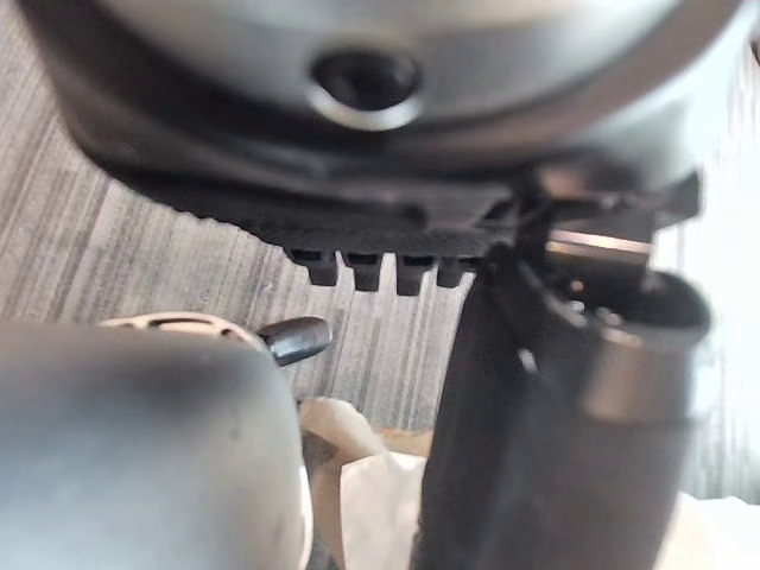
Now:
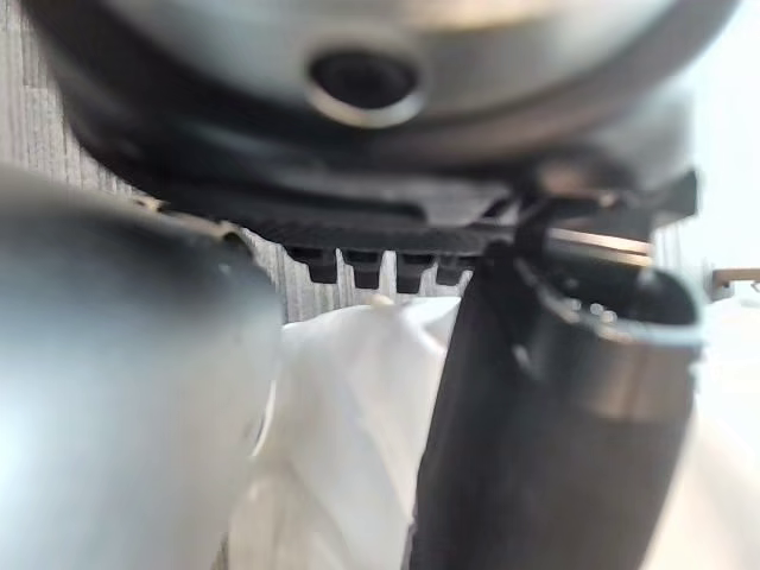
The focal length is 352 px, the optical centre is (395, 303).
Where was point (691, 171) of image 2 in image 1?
on the gripper
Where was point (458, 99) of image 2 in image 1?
moved
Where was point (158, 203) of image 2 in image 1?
on the gripper
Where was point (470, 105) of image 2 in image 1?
moved
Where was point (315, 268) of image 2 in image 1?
on the gripper
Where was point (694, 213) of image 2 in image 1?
on the gripper
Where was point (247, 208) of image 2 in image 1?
on the gripper
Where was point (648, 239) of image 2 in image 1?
on the gripper
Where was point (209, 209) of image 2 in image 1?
on the gripper
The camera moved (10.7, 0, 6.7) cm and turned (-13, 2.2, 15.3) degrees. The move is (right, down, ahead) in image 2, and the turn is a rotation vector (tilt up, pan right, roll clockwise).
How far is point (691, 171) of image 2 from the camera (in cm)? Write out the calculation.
Match in image 1: it moves with the camera, so can't triangulate
Depth ≈ 5.5 cm
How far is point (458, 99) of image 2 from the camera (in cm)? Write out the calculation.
Match in image 1: it moved, so can't triangulate
Depth ≈ 4.8 cm
